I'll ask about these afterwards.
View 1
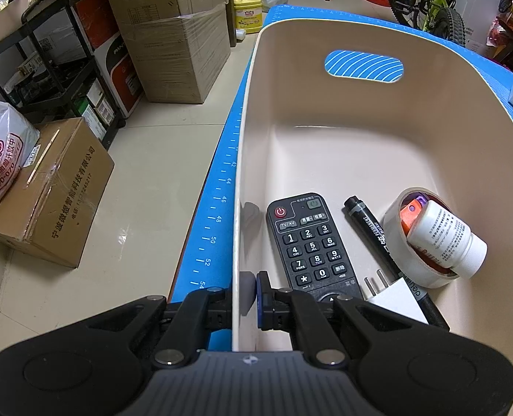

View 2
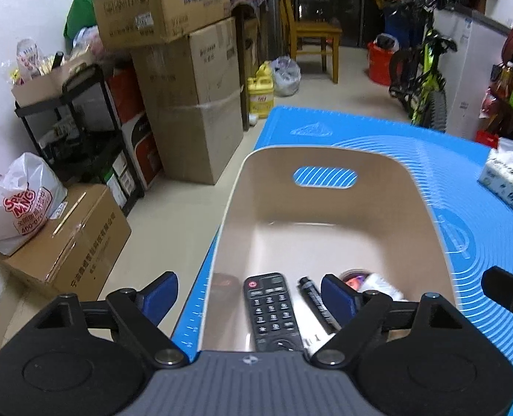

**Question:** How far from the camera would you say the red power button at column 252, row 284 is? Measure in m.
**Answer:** 0.305

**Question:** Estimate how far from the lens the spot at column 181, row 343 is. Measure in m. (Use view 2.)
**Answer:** 0.274

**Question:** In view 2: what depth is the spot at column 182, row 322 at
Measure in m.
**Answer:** 0.293

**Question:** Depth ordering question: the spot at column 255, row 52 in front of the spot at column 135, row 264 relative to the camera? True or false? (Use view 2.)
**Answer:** False.

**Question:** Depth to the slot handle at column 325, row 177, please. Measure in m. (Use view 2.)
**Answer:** 0.419

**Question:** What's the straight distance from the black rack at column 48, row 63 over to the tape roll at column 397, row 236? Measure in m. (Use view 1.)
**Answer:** 0.853

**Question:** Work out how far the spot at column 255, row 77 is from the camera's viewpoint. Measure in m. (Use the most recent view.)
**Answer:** 1.548

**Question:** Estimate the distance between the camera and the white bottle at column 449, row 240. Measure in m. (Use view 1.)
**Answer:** 0.155

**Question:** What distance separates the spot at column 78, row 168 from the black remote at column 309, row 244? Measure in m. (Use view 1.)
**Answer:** 0.740

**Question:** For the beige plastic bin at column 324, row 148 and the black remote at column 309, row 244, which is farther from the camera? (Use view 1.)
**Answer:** beige plastic bin

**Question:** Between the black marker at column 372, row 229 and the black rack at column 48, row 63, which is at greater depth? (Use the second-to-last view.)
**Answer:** black rack

